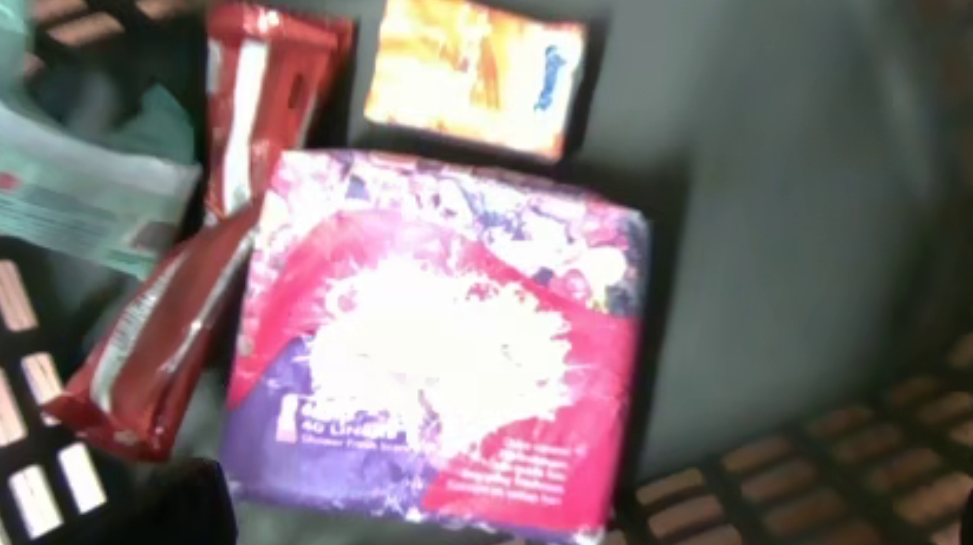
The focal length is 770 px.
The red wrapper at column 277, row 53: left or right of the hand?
That's left.

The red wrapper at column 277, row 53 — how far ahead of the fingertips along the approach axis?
213 millimetres.

